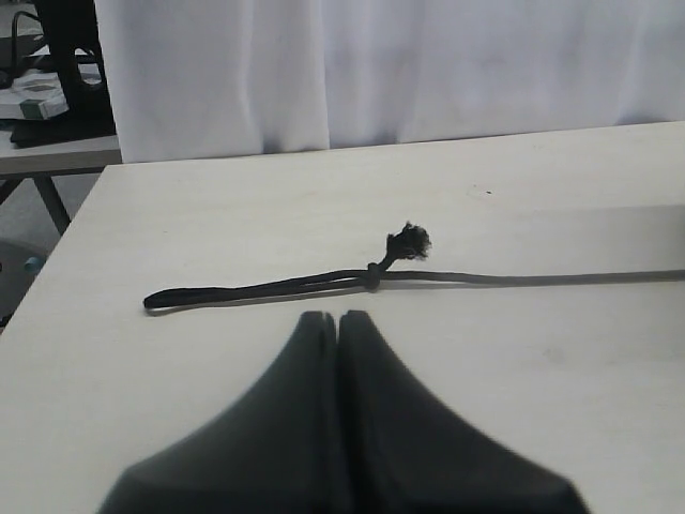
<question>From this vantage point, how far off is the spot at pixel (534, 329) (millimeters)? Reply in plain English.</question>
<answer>Measured from the camera, the spot at pixel (534, 329) is 388 mm away.</answer>
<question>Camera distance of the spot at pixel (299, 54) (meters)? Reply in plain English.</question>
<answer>The distance from the camera to the spot at pixel (299, 54) is 0.62 m.</answer>
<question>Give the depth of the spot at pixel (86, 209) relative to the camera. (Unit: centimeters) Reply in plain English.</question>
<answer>The z-distance from the camera to the spot at pixel (86, 209) is 57 cm.</answer>
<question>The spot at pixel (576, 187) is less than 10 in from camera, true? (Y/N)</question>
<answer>N.</answer>
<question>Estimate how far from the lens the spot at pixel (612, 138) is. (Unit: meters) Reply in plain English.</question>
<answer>The spot at pixel (612, 138) appears at a camera distance of 0.68 m.</answer>
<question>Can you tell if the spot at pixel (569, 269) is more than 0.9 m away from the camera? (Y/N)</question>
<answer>N.</answer>
